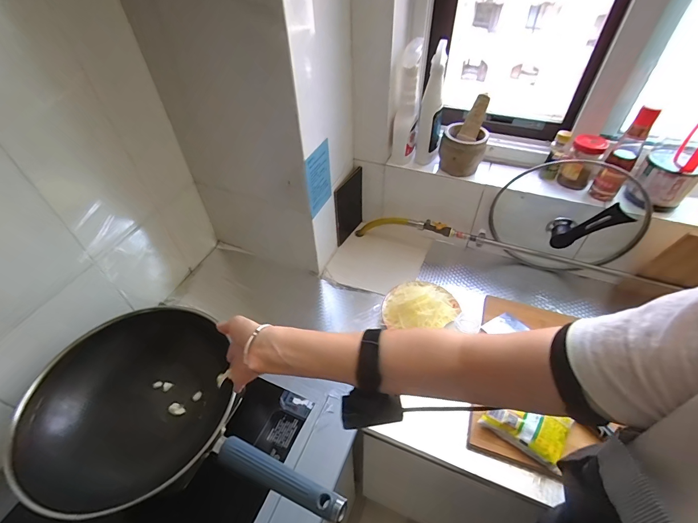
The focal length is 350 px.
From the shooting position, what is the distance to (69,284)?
0.667 metres

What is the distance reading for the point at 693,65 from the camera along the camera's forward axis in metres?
0.651

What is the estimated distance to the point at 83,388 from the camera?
2.003 ft

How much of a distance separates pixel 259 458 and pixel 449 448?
0.365m

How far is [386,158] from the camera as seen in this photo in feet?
2.931

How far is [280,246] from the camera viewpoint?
944mm

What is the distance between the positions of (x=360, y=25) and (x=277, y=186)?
361 millimetres

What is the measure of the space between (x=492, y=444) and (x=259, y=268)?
728 mm

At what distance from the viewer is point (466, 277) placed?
95.5 cm

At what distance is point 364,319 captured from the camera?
2.817 ft

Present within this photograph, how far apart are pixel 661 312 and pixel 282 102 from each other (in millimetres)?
602

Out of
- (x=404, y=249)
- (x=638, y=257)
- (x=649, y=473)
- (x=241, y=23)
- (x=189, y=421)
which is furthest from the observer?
(x=404, y=249)

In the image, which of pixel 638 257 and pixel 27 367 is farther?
pixel 638 257

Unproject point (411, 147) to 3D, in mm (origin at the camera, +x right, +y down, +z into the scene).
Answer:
(153, -278, 860)

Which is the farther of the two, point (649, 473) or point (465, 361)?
point (465, 361)

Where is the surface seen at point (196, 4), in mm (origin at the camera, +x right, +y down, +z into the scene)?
(-237, -399, 545)

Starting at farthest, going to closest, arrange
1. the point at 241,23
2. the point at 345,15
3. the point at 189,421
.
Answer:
the point at 345,15 → the point at 189,421 → the point at 241,23

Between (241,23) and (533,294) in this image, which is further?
(533,294)

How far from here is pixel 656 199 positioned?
72.4 cm

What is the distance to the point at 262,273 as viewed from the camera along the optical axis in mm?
1043

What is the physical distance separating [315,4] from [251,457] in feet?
2.574

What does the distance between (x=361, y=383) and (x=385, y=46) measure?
25.61 inches

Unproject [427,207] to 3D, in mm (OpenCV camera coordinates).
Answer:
(205, -141, 919)
